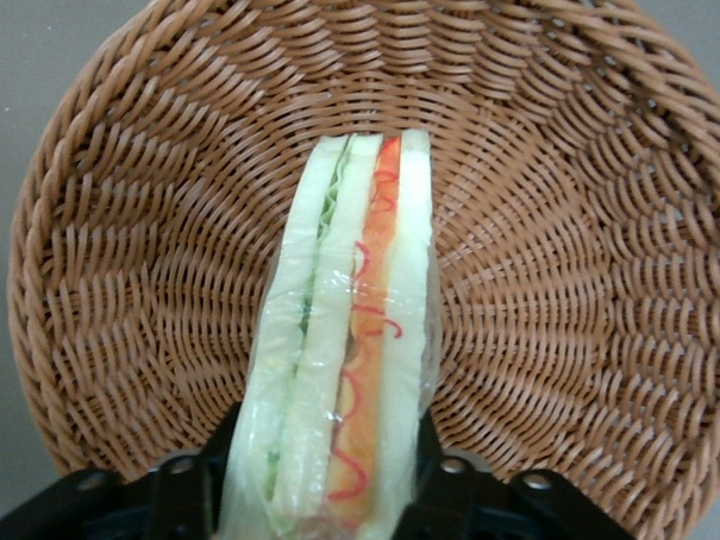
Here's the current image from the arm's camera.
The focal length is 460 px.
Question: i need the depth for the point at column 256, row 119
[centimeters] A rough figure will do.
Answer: About 21 centimeters

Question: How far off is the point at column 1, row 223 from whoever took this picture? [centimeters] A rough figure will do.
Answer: About 23 centimeters

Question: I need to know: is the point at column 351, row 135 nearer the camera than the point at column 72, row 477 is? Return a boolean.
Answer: False

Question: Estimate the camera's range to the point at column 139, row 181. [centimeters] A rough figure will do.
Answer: About 20 centimeters

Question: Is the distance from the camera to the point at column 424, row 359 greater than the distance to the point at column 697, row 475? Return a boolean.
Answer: False

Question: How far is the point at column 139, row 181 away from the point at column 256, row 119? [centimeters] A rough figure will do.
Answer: About 6 centimeters

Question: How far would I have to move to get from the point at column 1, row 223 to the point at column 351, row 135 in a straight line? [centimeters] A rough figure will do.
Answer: About 18 centimeters

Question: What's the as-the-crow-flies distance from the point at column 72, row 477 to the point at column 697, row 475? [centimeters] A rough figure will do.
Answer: About 21 centimeters

